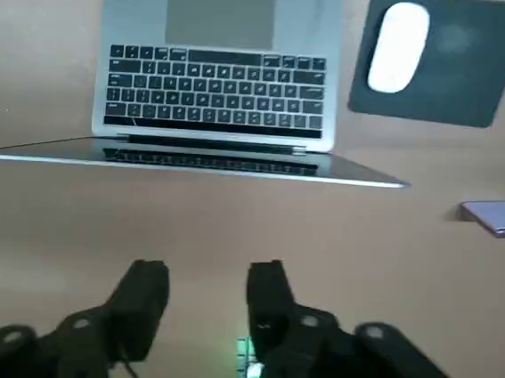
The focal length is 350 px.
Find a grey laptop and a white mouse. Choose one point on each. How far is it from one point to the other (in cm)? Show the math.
Grey laptop: at (218, 76), depth ~ 44.4 cm
White mouse: at (397, 34), depth ~ 45.2 cm
Offset in the image plane ~ 24.4 cm
Depth offset = 45.2 - 44.4 = 0.8 cm
Distance = sqrt(offset in the image plane**2 + depth offset**2) = sqrt(24.4**2 + 0.8**2) = 24.4 cm
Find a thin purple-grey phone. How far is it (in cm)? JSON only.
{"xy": [491, 216], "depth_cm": 49.6}
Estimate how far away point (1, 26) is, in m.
0.495
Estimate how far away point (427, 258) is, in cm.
57.2
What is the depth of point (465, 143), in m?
0.510
